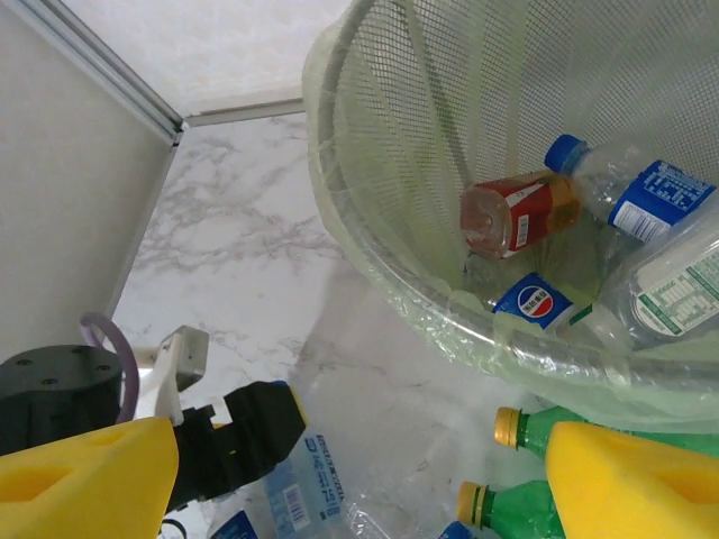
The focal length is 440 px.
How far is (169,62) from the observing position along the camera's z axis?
647 mm

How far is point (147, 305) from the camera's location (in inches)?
23.58

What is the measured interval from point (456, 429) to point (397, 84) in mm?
293

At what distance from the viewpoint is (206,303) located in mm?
562

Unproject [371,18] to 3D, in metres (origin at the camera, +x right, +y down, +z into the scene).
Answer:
(0.006, -0.131, 0.226)

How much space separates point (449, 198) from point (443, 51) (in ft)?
0.383

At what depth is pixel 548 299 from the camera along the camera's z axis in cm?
35.3

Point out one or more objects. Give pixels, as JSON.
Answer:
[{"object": "bin", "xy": [382, 212]}]

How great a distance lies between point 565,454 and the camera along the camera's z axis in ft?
0.281

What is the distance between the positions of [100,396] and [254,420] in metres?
0.116

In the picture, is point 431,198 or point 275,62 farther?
point 275,62

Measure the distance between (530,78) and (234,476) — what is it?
1.154 feet

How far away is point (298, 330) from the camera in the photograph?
1.627ft

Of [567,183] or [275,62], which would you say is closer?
[567,183]

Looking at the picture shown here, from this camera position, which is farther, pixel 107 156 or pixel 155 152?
pixel 155 152

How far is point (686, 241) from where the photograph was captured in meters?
0.250

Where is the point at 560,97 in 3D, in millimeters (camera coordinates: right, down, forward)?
(154, -135, 336)

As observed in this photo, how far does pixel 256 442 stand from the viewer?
31.4 cm
